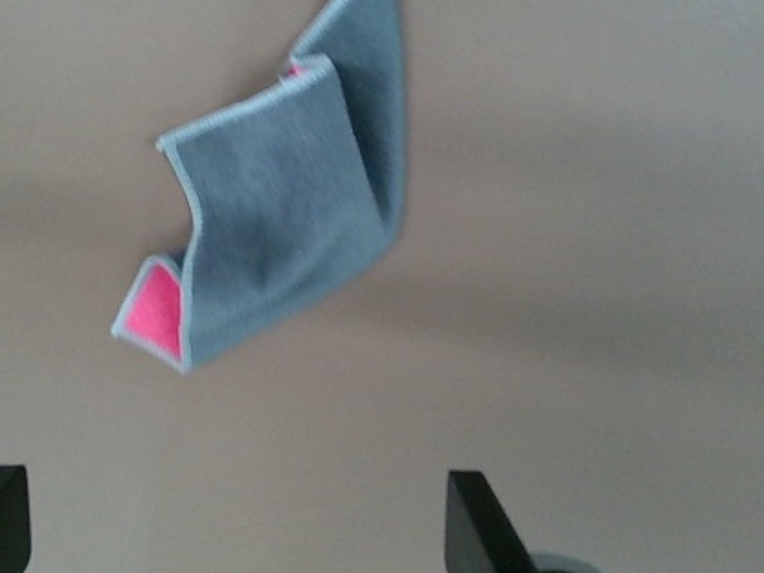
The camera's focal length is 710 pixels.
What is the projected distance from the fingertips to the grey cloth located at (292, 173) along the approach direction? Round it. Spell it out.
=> twenty-two centimetres
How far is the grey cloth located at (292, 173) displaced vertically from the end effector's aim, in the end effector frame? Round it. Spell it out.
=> up: six centimetres
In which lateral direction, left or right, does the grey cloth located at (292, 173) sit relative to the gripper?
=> right
